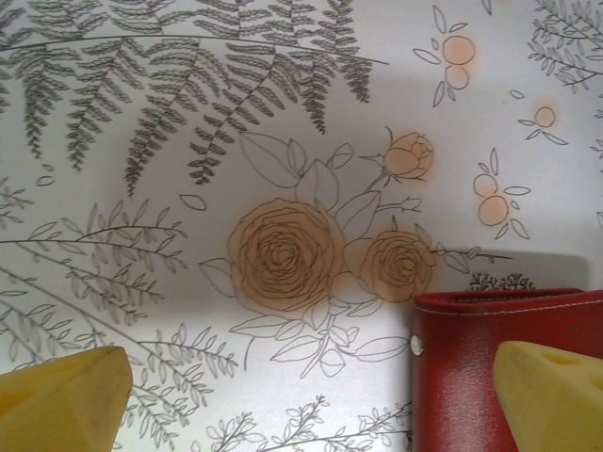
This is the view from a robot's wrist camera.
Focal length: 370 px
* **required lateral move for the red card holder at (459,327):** right
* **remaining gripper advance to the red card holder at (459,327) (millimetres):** 21
